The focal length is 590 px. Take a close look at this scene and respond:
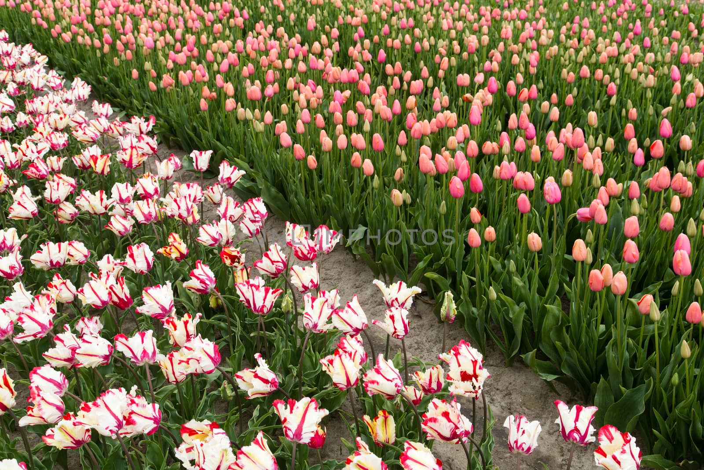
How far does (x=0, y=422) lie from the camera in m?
2.03

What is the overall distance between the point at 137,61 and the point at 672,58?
5112 millimetres

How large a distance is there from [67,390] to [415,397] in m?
1.22

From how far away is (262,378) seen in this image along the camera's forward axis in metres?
1.69

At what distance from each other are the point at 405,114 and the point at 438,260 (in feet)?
6.30

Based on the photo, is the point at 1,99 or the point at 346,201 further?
the point at 1,99

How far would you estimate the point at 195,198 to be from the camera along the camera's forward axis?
2730mm

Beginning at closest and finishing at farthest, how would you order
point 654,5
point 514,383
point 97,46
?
point 514,383 → point 97,46 → point 654,5

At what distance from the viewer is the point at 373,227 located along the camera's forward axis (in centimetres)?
321

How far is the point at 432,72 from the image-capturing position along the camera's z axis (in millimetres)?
5684

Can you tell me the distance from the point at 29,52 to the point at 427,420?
18.0 ft

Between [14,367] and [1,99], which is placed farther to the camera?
[1,99]

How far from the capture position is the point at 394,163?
3.71 meters

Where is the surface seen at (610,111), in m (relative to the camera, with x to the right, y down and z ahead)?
(1.80, -0.86, 4.14)

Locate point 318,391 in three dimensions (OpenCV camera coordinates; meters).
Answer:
(-0.13, 0.60, 2.29)

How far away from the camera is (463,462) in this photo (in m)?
2.15

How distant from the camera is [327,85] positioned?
16.8 feet

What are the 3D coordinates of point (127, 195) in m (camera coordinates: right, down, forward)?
(-1.05, -0.19, 2.79)

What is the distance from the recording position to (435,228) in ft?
10.3

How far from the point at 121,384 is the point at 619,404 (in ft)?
6.04

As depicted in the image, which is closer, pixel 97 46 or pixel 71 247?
pixel 71 247

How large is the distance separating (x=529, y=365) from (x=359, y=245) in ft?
3.61

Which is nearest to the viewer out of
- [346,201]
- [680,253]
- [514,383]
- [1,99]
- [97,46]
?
[680,253]
